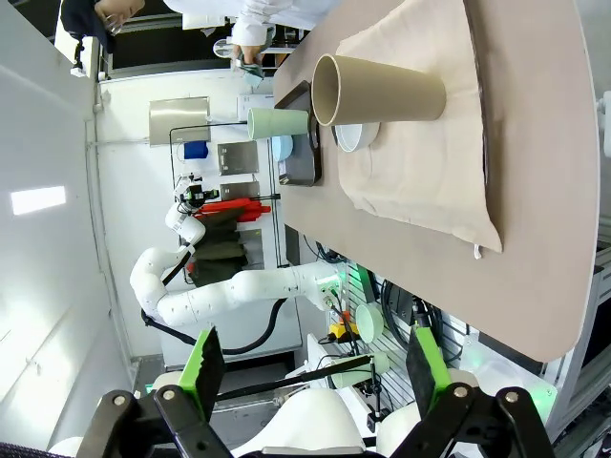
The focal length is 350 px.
Question: Is the tan tumbler located at (382, 91) more than 0.23 meters from where the picture was taken?
Answer: Yes

Question: Determine whether the spot at pixel (498, 93) is positioned at a distance of less than 0.18 meters from the camera.
Answer: No

Question: the camera and the spot at pixel (225, 99) more than 3 meters apart?
Answer: Yes

Question: Give me the direct distance from the tan tumbler located at (382, 91) to the spot at pixel (62, 171).
Answer: 3.31 meters

Question: camera to the spot at pixel (378, 197) longer than camera to the spot at pixel (449, 218)?
Answer: Yes

Question: From where this photo was taken, how far away is the spot at pixel (44, 176)?
Answer: 2.24 meters

Question: How far is the spot at pixel (498, 93) from the spot at pixel (449, 218)?
Answer: 0.17 meters

